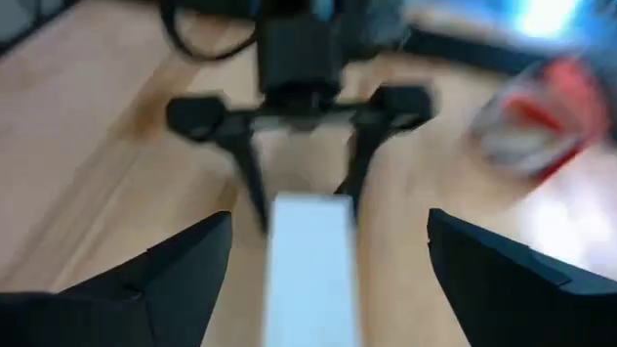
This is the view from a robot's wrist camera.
The distance from the camera to the channel @ (309, 262) is 0.188 m.
The distance from the camera to the spot at (417, 223) is 0.262 m.
The distance from the camera to the spot at (32, 47) is 0.340 m.
The distance from the camera to the spot at (314, 303) is 0.174 m.
The distance from the camera to the spot at (589, 179) is 0.309 m.
The distance from the camera to the spot at (565, 142) is 0.267 m.
